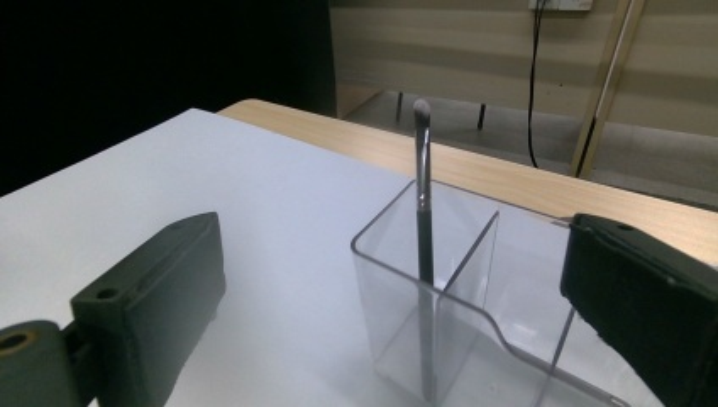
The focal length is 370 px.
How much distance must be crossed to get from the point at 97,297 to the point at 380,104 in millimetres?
2112

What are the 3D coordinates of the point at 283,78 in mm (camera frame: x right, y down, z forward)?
(-236, -390, 1160)

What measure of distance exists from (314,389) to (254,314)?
0.071 meters

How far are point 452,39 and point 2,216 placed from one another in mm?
1330

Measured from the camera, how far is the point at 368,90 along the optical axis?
6.806ft

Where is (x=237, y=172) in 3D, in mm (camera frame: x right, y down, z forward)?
(-133, -33, 405)

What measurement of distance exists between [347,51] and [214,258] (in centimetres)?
168.2

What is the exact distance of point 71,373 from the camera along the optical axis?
0.047m

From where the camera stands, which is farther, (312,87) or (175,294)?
(312,87)

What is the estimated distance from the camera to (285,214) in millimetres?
337

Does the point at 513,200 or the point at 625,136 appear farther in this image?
the point at 625,136

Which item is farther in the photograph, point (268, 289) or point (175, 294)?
point (268, 289)

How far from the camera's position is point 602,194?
343 millimetres

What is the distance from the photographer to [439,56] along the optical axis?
1.394 m

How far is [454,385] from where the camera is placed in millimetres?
165

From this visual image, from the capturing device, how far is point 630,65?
3.571 feet

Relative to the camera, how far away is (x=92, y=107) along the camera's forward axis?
0.751 meters
